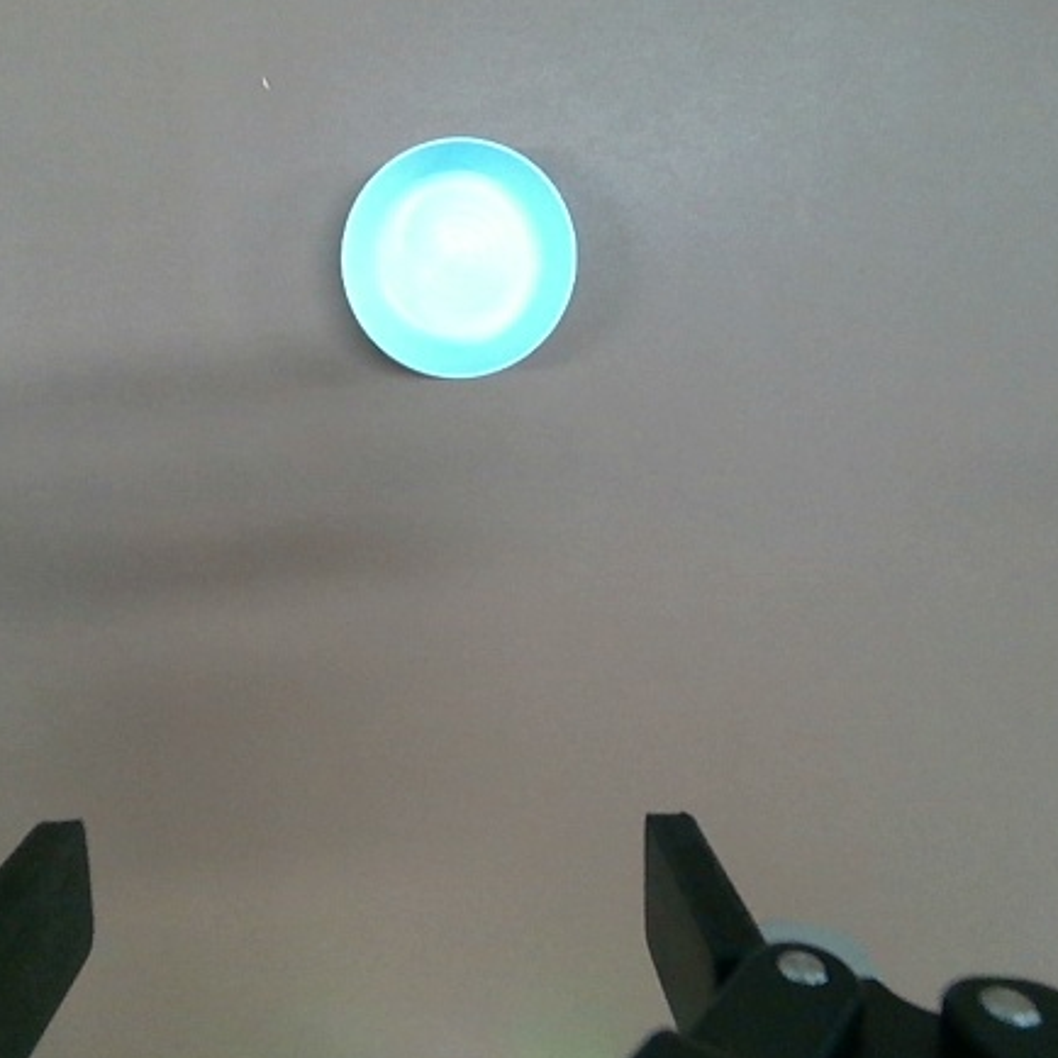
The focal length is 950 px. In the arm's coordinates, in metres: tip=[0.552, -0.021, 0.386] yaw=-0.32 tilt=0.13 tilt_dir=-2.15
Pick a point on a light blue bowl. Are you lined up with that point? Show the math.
Light blue bowl: pixel (459, 259)
Going straight down, the gripper lands at: (425, 432)
Offset right in the picture ≈ 0.020 m
Offset up in the picture ≈ 0.096 m
Picture right, in the arm's axes = (cos(yaw), sin(yaw)) = (cos(-0.32), sin(-0.32)) = (0.949, -0.315)
Picture up, in the arm's axes = (-sin(yaw), cos(yaw)) = (0.315, 0.949)
Move = offset right * picture right + offset up * picture up = 0.020 * (0.949, -0.315) + 0.096 * (0.315, 0.949) = (0.049, 0.085) m
Target = tip + move = (0.552, -0.021) + (0.049, 0.085) = (0.601, 0.064) m
Length of the move = sqrt(0.049^2 + 0.085^2) = 0.098 m
Lined up (within 0.02 m)? 0.098 >= 0.02, so no
